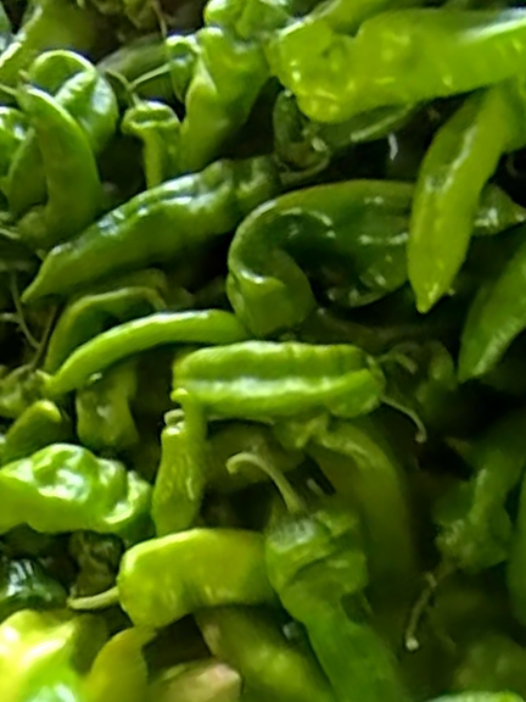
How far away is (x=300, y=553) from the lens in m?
0.430

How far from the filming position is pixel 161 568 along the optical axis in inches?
17.34

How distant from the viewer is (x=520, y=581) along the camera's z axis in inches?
17.03

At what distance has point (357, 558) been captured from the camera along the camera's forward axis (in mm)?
435

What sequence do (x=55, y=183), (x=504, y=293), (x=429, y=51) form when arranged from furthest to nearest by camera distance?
(x=55, y=183) > (x=504, y=293) > (x=429, y=51)

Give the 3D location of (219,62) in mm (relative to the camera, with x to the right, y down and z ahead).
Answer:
(-25, -167, 455)

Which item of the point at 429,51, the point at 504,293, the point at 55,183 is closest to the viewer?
the point at 429,51

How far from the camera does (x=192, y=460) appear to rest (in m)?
0.457

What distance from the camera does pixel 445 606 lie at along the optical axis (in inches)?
18.36

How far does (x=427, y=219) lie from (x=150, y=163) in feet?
0.711

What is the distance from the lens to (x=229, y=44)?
0.441m

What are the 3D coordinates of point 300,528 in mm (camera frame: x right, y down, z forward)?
(20, 96, 436)

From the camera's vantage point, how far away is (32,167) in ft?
1.739

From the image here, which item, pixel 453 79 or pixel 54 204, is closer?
pixel 453 79

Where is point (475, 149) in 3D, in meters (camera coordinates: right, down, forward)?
(0.114, -0.108, 0.420)

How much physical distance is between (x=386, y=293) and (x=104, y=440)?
8.17 inches

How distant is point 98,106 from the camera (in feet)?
1.800

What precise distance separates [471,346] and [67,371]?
0.819ft

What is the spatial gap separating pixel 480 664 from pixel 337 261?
24.8cm

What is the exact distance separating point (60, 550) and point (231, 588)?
0.580 feet

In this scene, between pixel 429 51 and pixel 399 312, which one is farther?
pixel 399 312

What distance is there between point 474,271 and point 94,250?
251mm
